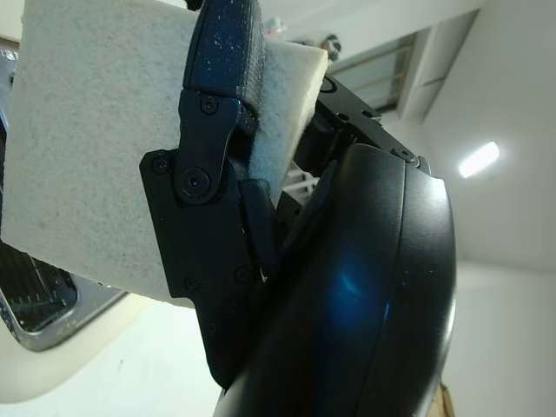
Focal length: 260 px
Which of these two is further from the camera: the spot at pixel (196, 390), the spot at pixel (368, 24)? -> The spot at pixel (368, 24).
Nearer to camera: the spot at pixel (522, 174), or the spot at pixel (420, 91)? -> The spot at pixel (522, 174).
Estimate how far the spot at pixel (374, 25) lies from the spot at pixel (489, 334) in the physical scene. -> ~3.20m.
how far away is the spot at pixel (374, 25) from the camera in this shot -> ~2.68m.
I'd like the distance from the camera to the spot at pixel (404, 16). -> ~2.60m.
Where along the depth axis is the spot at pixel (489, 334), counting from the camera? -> ~2.36m.
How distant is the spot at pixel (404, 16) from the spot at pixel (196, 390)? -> ~3.43m.
